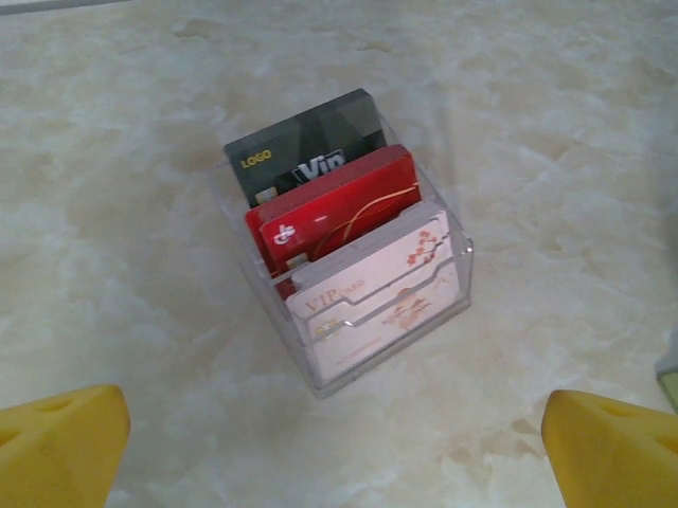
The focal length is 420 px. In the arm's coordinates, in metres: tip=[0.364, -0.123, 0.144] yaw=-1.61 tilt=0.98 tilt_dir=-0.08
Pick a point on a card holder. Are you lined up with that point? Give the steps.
Card holder: pixel (396, 295)
Going straight down, the gripper lands at: (320, 457)
Error right in the image: about 0.037 m
Error up in the image: about 0.075 m
Image right, in the arm's axes = (cos(yaw), sin(yaw)) = (cos(-1.61), sin(-1.61)) = (-0.039, -0.999)
Image up, in the arm's axes = (-sin(yaw), cos(yaw)) = (0.999, -0.039)
Move = error right * image right + error up * image up = 0.037 * (-0.039, -0.999) + 0.075 * (0.999, -0.039) = (0.073, -0.040) m
New position = tip + move = (0.364, -0.123) + (0.073, -0.040) = (0.437, -0.163) m
Distance to move = sqrt(0.073^2 + (-0.040)^2) = 0.083 m
Lined up (within 0.02 m)? 0.083 >= 0.02, so no
